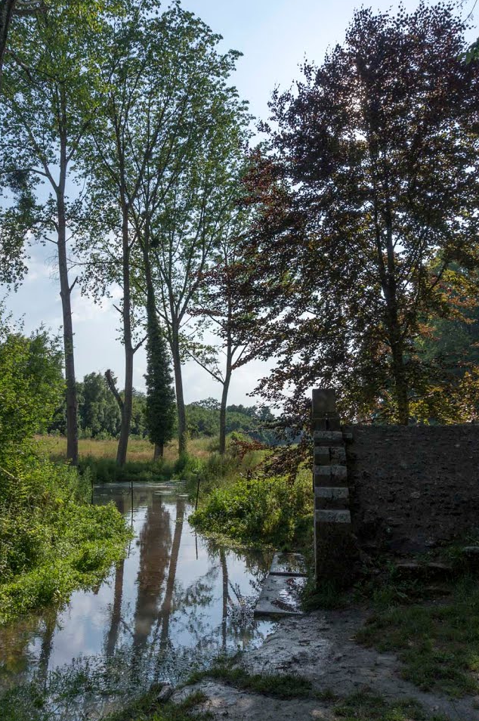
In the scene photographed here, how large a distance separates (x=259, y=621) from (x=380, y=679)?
2.38 m

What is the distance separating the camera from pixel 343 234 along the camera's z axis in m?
9.92

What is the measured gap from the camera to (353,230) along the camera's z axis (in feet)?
33.2

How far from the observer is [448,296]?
1064 cm

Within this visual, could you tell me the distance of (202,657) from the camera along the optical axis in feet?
17.9

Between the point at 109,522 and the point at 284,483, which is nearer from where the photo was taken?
the point at 109,522

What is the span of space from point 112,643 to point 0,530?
268 cm

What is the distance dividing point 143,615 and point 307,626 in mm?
2131

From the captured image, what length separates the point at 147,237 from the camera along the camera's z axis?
26.0 metres

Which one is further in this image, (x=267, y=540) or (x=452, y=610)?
(x=267, y=540)

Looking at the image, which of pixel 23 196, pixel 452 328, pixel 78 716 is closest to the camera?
pixel 78 716

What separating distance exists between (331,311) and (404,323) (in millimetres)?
1427

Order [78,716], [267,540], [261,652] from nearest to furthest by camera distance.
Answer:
[78,716]
[261,652]
[267,540]

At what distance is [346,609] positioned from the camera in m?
6.25

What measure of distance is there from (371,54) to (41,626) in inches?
430

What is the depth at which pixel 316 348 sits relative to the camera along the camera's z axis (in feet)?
32.6

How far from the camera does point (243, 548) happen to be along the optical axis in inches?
411

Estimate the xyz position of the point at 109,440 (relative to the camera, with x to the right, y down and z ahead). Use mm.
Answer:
(-8342, 5150, 34928)

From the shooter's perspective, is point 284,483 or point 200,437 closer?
point 284,483

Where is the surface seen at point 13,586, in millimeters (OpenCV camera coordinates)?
(-2845, 2854, 6900)

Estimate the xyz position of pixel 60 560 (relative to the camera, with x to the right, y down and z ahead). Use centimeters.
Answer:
(-273, 304, 832)

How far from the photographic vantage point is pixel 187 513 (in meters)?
14.7

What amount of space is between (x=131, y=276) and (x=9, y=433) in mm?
22118
